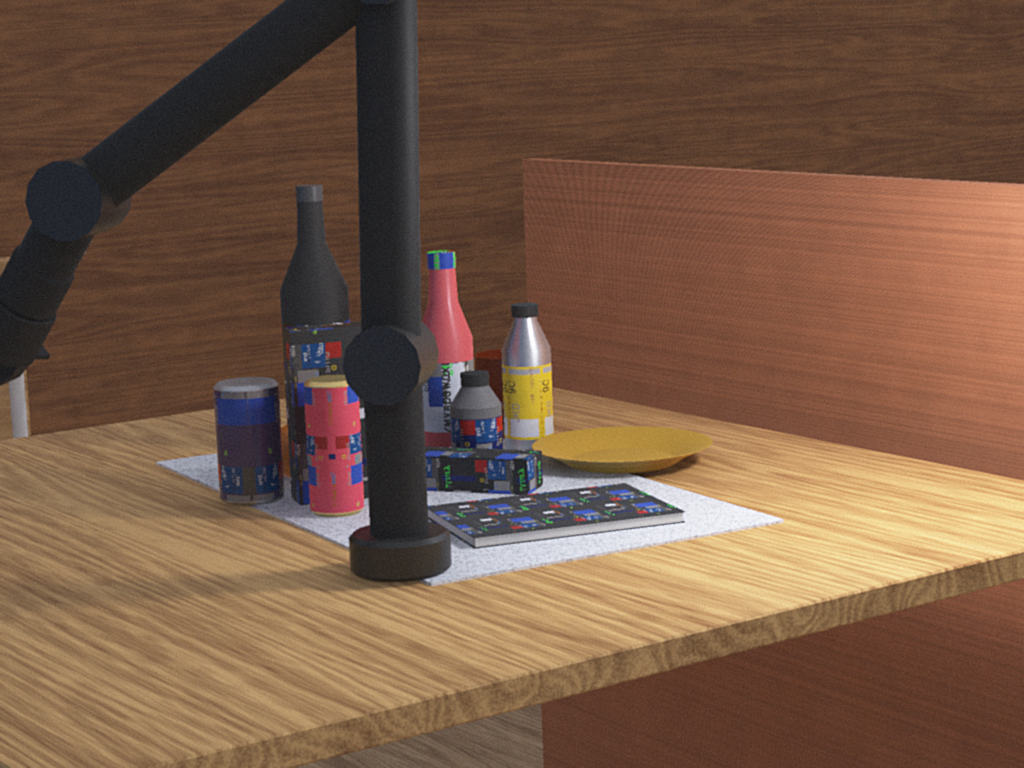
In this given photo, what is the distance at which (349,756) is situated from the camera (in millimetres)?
3667

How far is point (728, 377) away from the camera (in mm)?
2688

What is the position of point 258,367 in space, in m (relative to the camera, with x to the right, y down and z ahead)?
(-0.589, -0.038, 4.990)

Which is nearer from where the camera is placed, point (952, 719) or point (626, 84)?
point (952, 719)

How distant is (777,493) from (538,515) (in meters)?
0.268

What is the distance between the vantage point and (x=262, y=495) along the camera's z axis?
2163 millimetres

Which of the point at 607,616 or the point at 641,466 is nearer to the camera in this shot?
the point at 607,616

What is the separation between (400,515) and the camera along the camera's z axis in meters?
1.853

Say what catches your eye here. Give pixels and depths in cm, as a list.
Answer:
- bottle [476, 413]: 222.6 cm

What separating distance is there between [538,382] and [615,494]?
0.291 meters

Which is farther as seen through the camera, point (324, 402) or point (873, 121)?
point (873, 121)

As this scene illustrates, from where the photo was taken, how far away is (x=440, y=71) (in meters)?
5.181

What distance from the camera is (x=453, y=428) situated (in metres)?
2.243

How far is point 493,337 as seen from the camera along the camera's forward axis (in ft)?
17.590

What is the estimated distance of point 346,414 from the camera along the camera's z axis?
208.4 cm

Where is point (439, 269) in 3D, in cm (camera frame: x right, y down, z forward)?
(-7.7, -12.2, 228.8)

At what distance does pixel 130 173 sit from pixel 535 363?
670mm

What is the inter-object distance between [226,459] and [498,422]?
0.287 m
